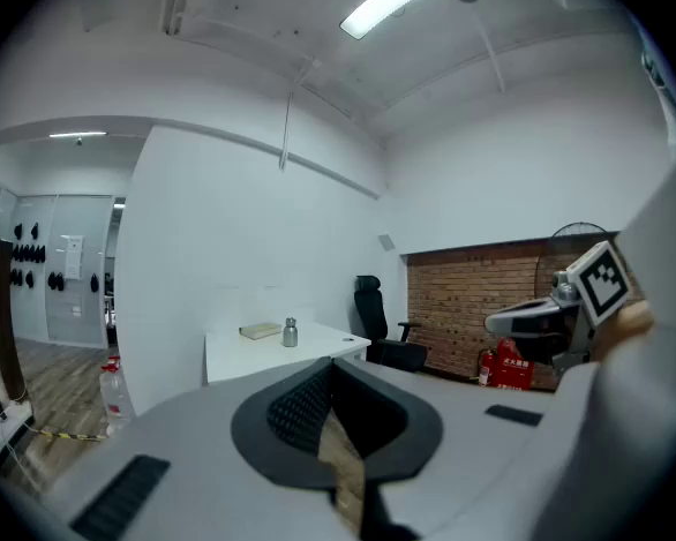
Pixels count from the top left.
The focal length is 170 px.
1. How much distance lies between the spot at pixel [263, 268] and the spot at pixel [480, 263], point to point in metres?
around 2.08 meters
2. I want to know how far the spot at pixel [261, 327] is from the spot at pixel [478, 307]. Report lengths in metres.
around 2.04 meters
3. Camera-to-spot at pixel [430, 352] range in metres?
around 1.88 meters
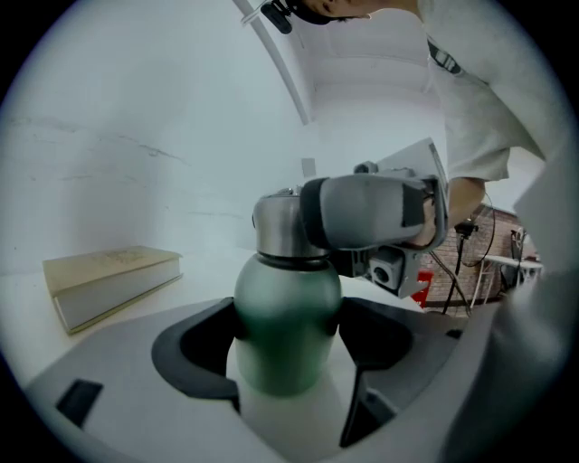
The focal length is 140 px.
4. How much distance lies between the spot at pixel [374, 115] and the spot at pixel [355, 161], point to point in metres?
around 0.83 meters
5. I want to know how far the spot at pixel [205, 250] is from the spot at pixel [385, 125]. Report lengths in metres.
around 2.32 meters
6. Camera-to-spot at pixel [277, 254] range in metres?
around 0.09 meters
